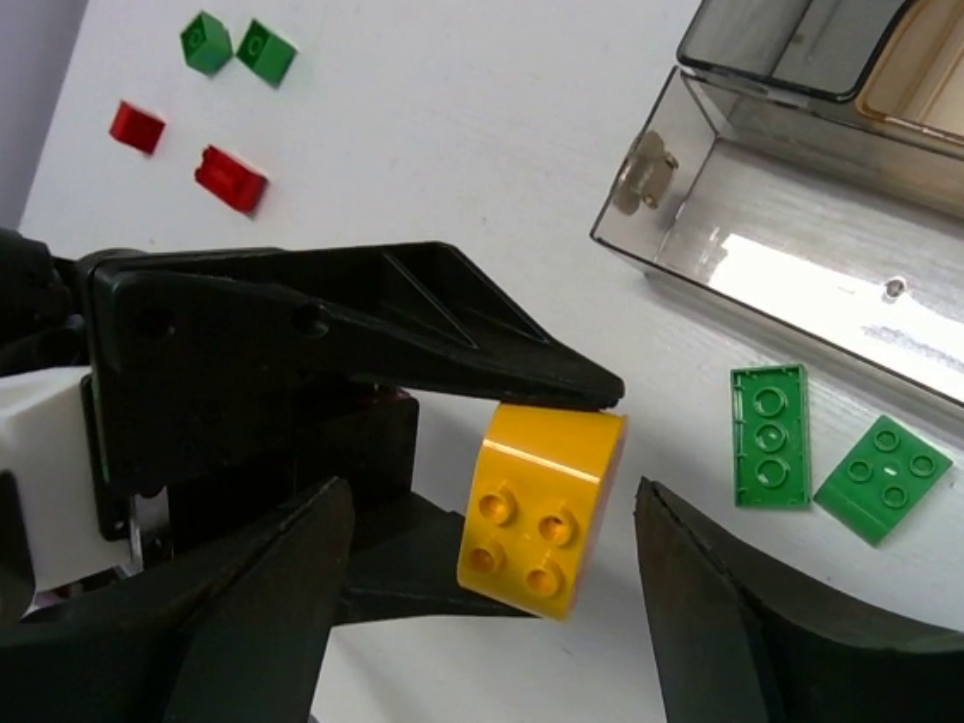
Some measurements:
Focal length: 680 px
[request] Given that the green lego located at 892,467 won't move, must the yellow lego located at 545,471 go left or right to reach it?
[reply] Right
[request] Which is true of the green lego located at 892,467 compared with the yellow lego located at 545,471: it is farther from the camera, or it is closer to the camera?
[reply] Farther
